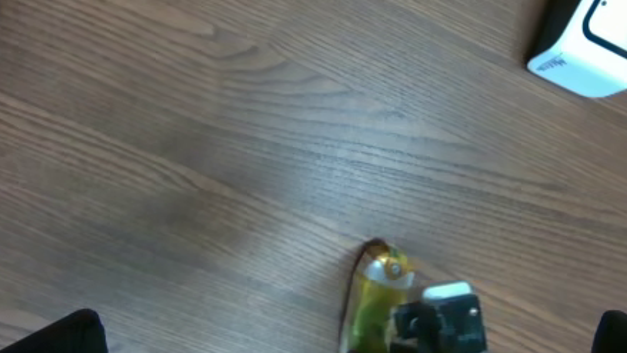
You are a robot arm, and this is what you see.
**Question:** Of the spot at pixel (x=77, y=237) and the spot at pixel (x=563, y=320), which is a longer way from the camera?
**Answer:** the spot at pixel (x=563, y=320)

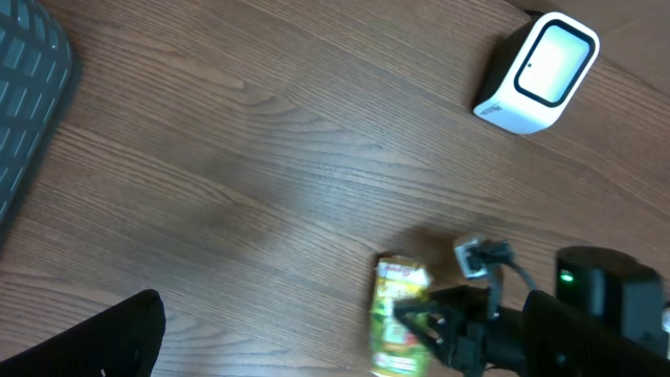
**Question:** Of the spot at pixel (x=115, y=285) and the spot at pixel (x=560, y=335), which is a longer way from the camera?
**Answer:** the spot at pixel (x=115, y=285)

